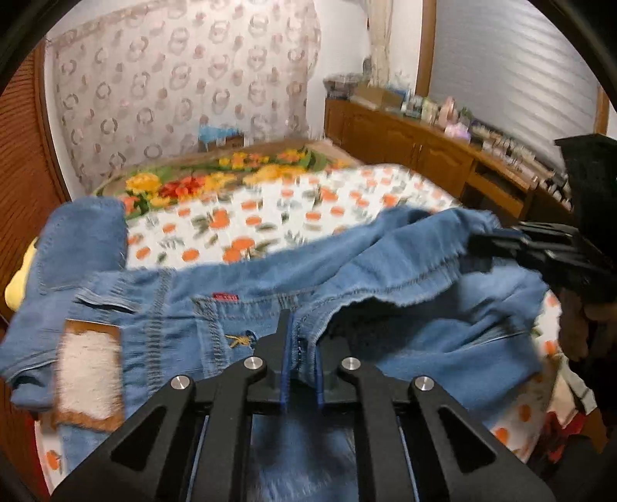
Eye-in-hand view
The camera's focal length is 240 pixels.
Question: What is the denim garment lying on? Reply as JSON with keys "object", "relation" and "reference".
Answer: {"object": "denim garment", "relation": "on", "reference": "bed with a fruit-print sheet"}

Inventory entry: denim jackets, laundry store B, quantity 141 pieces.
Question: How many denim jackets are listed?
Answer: The entry lists 141 pieces.

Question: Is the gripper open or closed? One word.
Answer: Open

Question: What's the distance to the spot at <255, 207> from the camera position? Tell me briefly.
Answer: Close to 0.312 metres.

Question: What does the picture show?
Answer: A black gripper is over blue denim clothing spread on a bed with an orange-and-white printed sheet, with a wooden cabinet covered in small items behind it.

